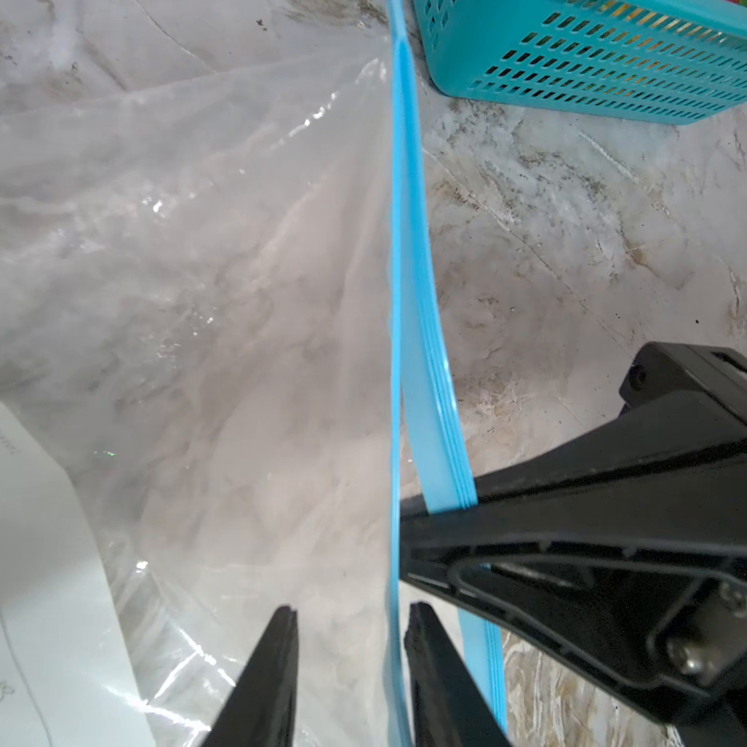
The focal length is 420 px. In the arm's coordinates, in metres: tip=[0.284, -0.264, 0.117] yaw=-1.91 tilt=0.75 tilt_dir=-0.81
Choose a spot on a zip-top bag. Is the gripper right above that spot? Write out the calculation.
Zip-top bag: at (150, 259)
Where the gripper would land: (254, 558)
Gap right in the image ≈ -0.052 m
Gap up in the image ≈ 0.125 m
Image right, in the arm's axes = (cos(yaw), sin(yaw)) = (cos(-1.91), sin(-1.91)) = (-0.333, -0.943)
Image up, in the arm's axes = (-sin(yaw), cos(yaw)) = (0.943, -0.333)
Move = gap right × image right + gap up × image up = -0.052 × (-0.333, -0.943) + 0.125 × (0.943, -0.333) = (0.135, 0.007) m
New position = tip + move = (0.284, -0.264) + (0.135, 0.007) = (0.419, -0.257) m
Distance to move = √(0.135² + 0.007²) = 0.135 m
Lined up (within 0.02 m)? 0.135 ≥ 0.02, so no
